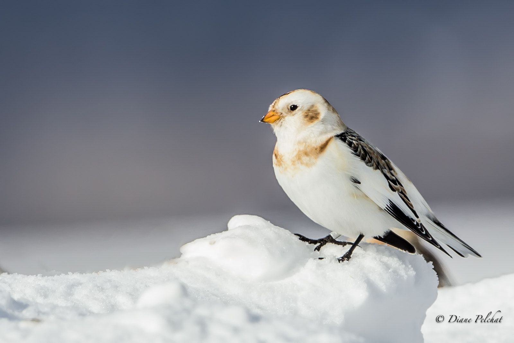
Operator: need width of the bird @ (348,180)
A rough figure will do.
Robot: around 7 cm
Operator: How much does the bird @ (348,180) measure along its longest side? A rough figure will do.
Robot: around 15 cm
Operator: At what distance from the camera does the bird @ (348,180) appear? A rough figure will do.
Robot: around 39 cm
